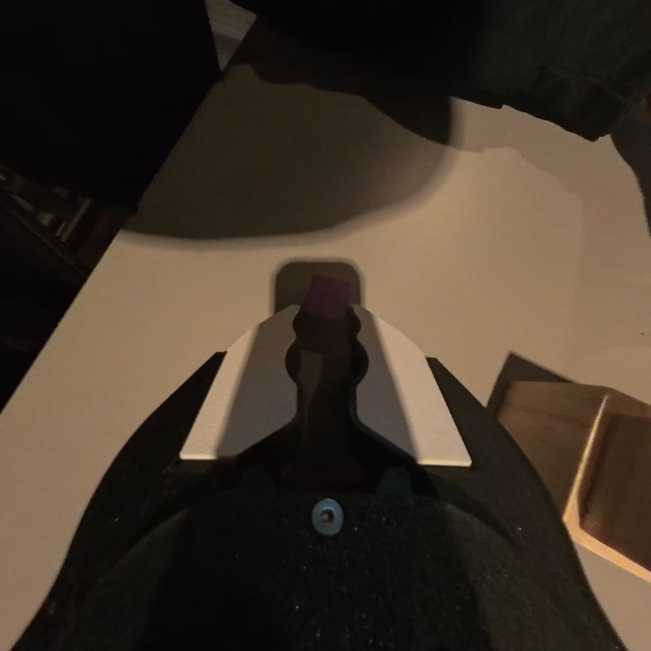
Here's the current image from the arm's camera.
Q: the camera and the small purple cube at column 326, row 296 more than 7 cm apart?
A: Yes
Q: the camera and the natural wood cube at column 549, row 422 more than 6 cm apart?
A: Yes
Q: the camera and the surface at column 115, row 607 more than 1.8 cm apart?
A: Yes
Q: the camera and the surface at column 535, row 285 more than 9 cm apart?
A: Yes
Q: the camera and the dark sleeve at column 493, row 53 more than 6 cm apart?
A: Yes
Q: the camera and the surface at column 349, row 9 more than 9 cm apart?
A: Yes
